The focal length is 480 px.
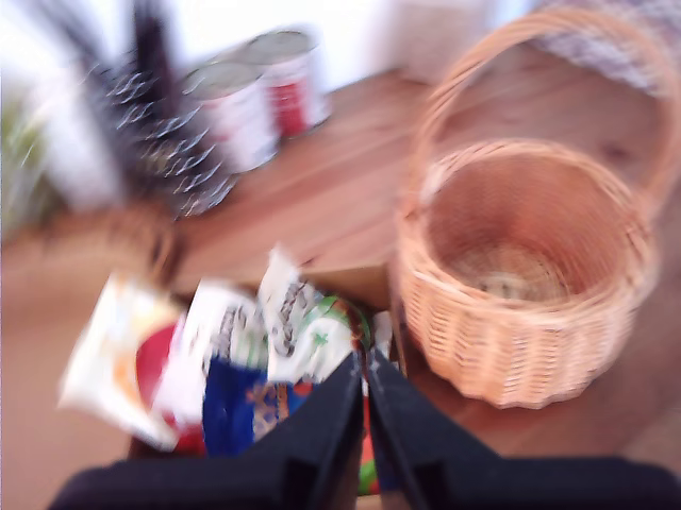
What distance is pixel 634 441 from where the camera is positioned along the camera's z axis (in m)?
0.358

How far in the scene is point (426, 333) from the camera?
0.378m

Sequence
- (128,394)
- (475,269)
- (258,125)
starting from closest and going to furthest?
(128,394) → (475,269) → (258,125)

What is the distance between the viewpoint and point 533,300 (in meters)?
0.447

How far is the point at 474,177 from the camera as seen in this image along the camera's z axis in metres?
0.448

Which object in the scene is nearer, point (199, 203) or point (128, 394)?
point (128, 394)

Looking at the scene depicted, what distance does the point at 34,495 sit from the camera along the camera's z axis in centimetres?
34.2

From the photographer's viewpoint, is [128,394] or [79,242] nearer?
[128,394]

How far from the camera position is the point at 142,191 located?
1.986 feet

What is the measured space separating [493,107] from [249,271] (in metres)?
0.431

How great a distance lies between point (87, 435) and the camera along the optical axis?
358mm

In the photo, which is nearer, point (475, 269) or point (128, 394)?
point (128, 394)

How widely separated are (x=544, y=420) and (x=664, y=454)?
0.083m

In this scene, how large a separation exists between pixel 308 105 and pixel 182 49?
7.15 inches

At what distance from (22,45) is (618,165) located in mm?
712

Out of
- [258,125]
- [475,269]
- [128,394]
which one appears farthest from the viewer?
[258,125]

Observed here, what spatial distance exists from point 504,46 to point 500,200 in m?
0.194

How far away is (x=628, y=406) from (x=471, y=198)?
0.219 metres

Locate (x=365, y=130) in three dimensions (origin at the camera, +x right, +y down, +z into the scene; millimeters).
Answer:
(25, -188, 691)

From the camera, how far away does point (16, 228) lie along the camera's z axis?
1.722ft

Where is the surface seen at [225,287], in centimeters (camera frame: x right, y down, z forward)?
(-10.6, 2.3, 41.7)

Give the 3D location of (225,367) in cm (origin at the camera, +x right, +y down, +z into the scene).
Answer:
(-9.1, 7.9, 35.6)

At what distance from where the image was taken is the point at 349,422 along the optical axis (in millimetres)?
102
